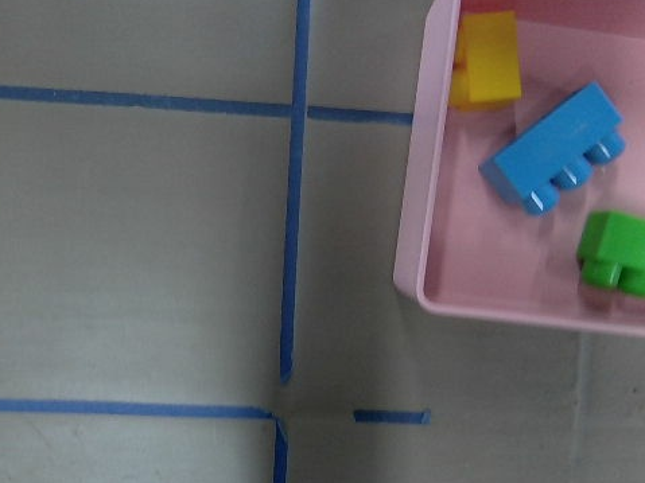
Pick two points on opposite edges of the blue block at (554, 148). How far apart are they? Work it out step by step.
Actual size ≈ 5.6 cm
Edges: (536, 124), (582, 184)
Size in pixels = √((582 - 536)² + (184 - 124)²) = 76 px
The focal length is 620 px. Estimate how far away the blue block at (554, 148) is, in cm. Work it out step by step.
Depth = focal length · actual size / size in pixels = 620 · 5.6 / 76 = 45.7 cm
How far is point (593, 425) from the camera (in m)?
0.509
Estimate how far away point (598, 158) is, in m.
0.463
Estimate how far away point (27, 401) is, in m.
0.480
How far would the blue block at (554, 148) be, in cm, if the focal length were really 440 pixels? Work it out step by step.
Depth = focal length · actual size / size in pixels = 440 · 5.6 / 76 = 32.4 cm
